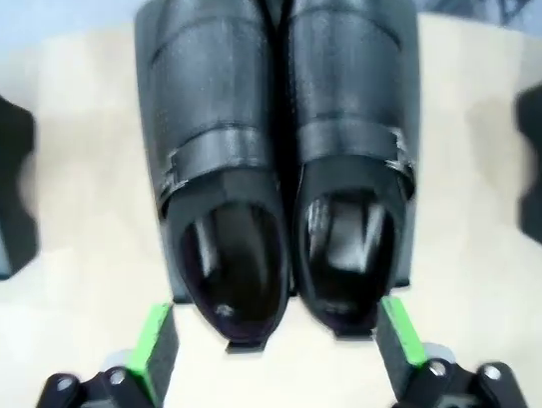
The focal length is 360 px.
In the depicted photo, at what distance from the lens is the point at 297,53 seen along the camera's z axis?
19.2 centimetres

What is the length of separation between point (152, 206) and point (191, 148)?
0.193 meters

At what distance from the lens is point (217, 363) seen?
1.191 feet

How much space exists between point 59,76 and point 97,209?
0.531 ft

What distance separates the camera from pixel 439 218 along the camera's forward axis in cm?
35.9

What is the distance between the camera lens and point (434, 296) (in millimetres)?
363

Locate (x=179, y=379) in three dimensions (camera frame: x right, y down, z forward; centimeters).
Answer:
(-10.4, 19.5, 36.4)

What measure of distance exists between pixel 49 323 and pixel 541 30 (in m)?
1.718

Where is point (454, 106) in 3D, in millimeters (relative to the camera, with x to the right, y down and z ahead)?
(201, -108, 353)

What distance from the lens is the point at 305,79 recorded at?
0.621 ft

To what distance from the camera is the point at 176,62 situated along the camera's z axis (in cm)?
19.0

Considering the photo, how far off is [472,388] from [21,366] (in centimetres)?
50.2

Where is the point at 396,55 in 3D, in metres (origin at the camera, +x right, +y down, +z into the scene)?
(0.077, -0.091, 0.200)

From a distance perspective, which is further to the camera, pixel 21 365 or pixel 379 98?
pixel 21 365

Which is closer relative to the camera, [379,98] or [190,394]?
[379,98]

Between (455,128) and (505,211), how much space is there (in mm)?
115

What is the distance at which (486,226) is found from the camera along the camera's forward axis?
360 millimetres

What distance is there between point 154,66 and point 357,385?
1.224 ft

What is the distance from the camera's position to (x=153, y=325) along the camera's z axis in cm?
12.0

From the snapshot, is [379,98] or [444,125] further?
[444,125]

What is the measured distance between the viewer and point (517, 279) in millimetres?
363
